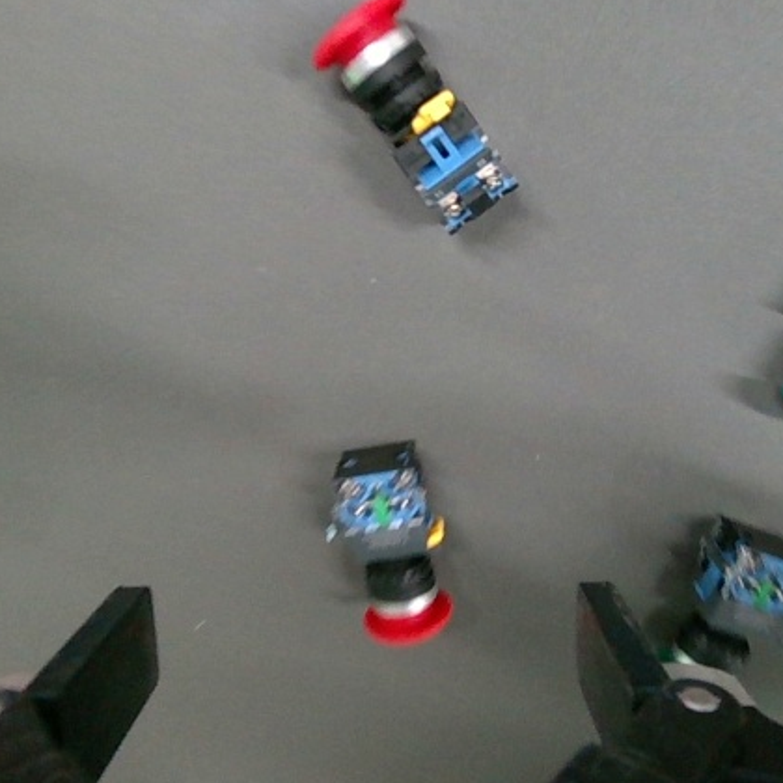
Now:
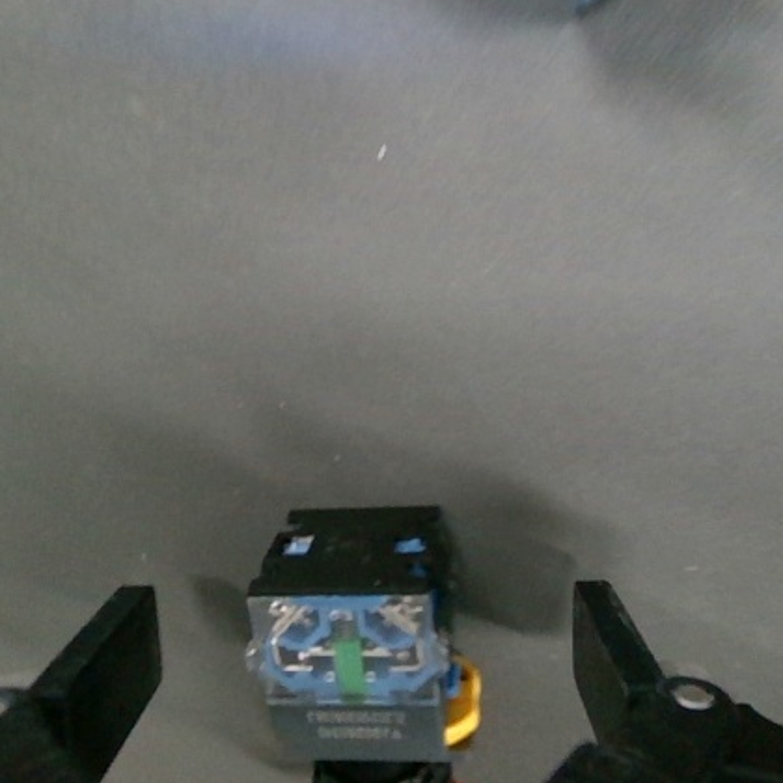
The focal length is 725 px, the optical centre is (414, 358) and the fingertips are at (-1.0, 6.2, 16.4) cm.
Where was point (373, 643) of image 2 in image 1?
[392, 496]
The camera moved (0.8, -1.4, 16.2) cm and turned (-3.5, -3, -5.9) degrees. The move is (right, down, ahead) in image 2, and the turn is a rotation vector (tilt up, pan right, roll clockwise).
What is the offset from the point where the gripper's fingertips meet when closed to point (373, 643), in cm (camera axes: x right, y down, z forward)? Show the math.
Match in image 1: (392, 496)
Lens distortion: small
Without the rotation = (392, 496) rotated by (3.5, 3, 5.9) degrees = (418, 450)
Parallax in y = 450 - 643 = -193 px
Pixels from centre = 450 - 358 = 92 px
Depth = (focal length · move down - pixels from centre · move ahead) / parallax = (725 · (-1.4) - 92 · 16.2) / (-193) = (-1015 - 1490.4) / (-193) = -2505.4 / (-193) = 13.0 cm
Right of the camera = (x - centre x) · depth / focal length = (373 - 414) · 13.0 / 725 = -0.7 cm
Down from the camera = (y - centre y) · depth / focal length = (643 - 358) · 13.0 / 725 = 5.1 cm
Offset = (right, down, depth) - fingertips = (-0.7, 5.1, 13.0) - (-1.0, 6.2, 16.4) = (0.3, -1.1, -3.4) cm
If I closed now, would that point be between the fingertips? maybe
